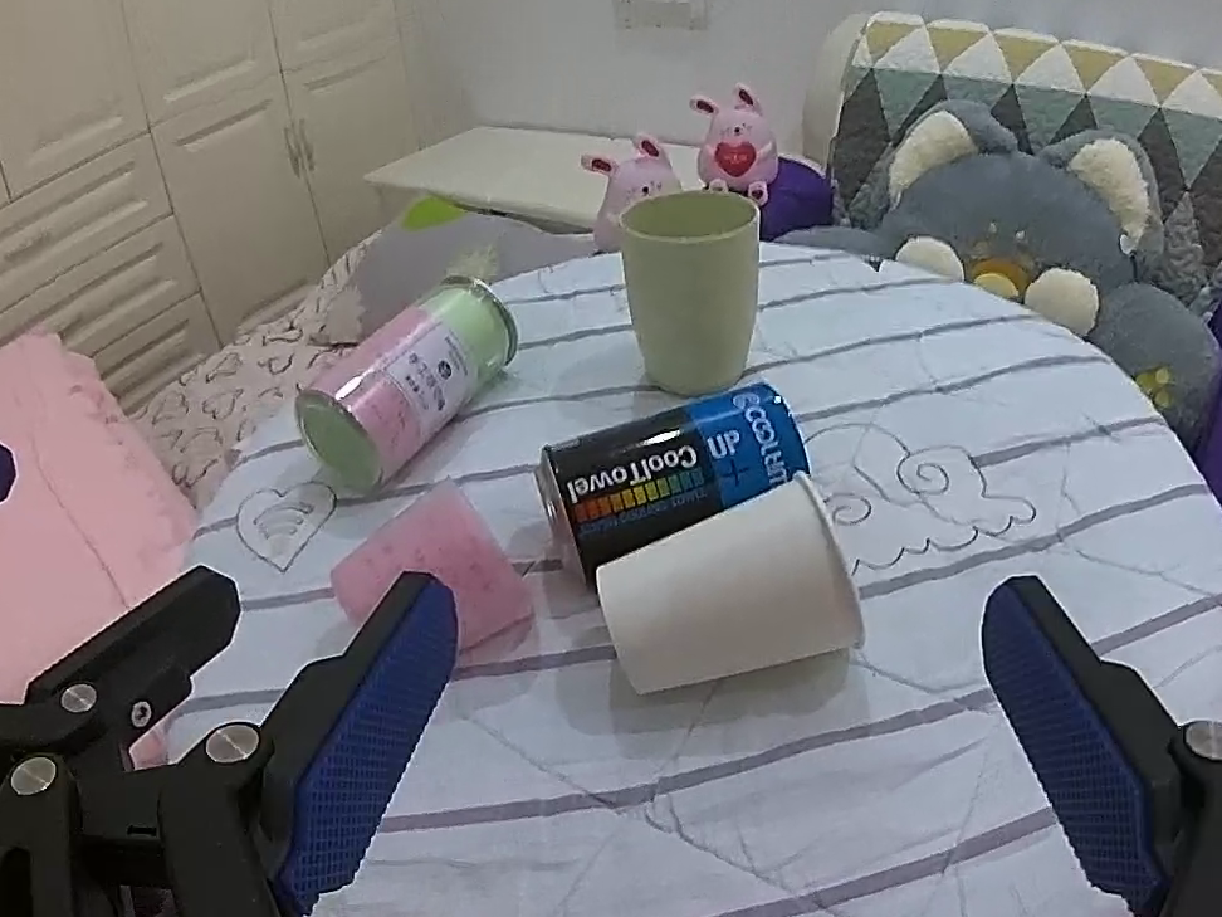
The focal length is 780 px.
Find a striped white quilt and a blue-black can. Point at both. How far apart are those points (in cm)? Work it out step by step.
Striped white quilt: at (731, 842), depth ≈ 23.3 cm
Blue-black can: at (677, 479), depth ≈ 32.2 cm
Offset in the image plane ≈ 11.9 cm
Depth offset = 32.2 - 23.3 = 8.9 cm
Distance = √(offset in the image plane² + depth offset²) = √(11.9² + 8.9²) = 14.9 cm
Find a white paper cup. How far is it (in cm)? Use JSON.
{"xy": [731, 593], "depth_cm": 26.8}
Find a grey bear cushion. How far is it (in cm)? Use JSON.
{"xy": [1032, 238], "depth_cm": 91.0}
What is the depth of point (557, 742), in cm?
27.0
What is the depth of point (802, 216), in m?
1.108
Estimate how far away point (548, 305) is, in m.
0.556
